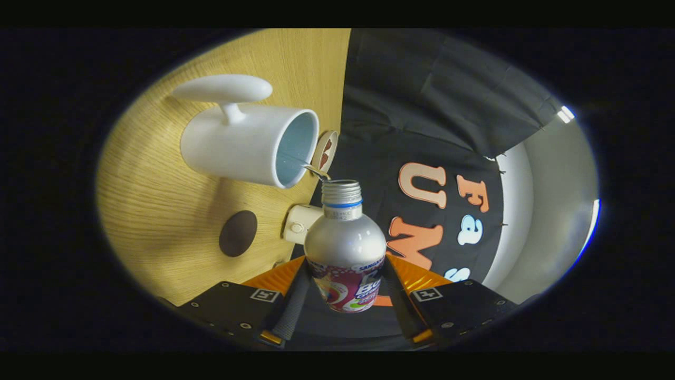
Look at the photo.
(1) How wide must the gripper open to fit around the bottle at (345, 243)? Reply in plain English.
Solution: To grasp the bottle at (345, 243), the gripper must open about 59 millimetres.
